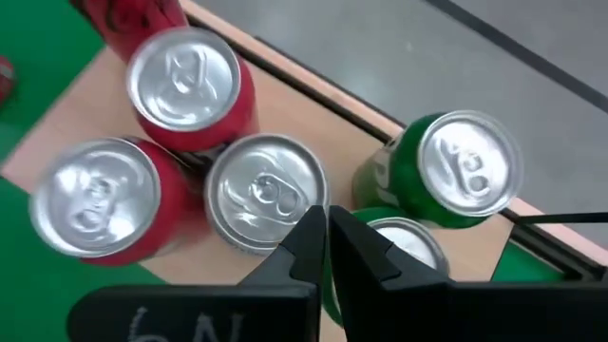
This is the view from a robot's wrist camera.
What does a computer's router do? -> Directs data between networks
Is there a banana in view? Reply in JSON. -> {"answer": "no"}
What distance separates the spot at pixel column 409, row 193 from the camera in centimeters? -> 15.9 cm
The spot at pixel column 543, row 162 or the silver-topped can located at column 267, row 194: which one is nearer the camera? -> the silver-topped can located at column 267, row 194
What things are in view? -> Drink cans, a light wooden surface, black gripper fingers
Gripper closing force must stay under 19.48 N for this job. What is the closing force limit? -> The closing force limit is 19.48 N.
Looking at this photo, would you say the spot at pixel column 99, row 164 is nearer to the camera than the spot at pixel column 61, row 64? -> yes
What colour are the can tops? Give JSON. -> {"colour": "silver"}
